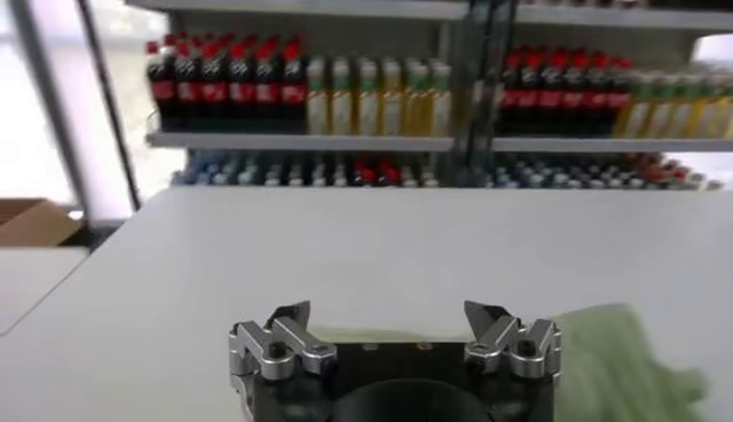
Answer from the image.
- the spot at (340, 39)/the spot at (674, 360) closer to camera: spot at (674, 360)
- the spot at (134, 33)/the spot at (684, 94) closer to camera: spot at (684, 94)
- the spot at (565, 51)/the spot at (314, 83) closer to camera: spot at (314, 83)
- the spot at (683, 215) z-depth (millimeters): 580
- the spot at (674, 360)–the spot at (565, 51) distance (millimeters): 1201
